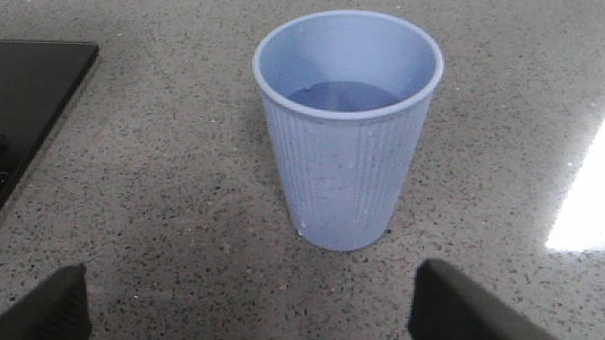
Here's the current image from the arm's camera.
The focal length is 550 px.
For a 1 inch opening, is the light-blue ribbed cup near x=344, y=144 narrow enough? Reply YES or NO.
NO
